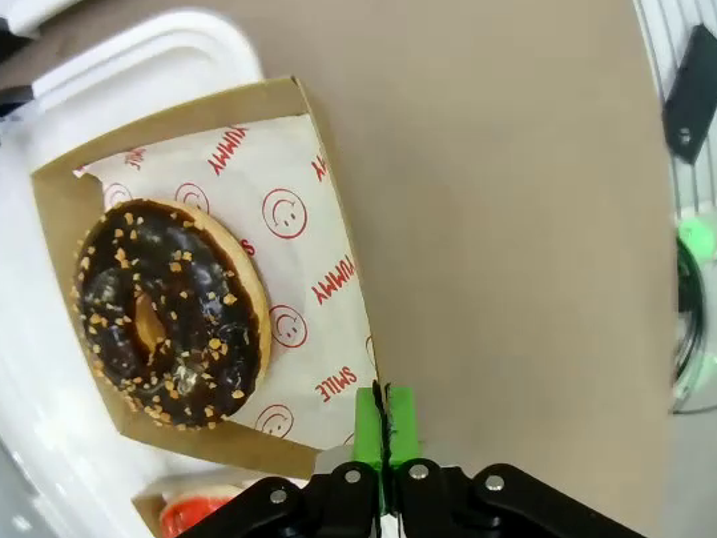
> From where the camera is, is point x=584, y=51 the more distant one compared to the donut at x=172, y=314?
Yes.
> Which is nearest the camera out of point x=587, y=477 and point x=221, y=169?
Point x=221, y=169.
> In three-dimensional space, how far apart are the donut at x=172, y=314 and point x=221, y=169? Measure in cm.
Approximately 5.3 cm.
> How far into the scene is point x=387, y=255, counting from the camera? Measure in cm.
Approximately 29.0 cm.
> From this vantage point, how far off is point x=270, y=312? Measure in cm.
Approximately 17.0 cm.
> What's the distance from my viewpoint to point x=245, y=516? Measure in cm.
Approximately 8.9 cm.
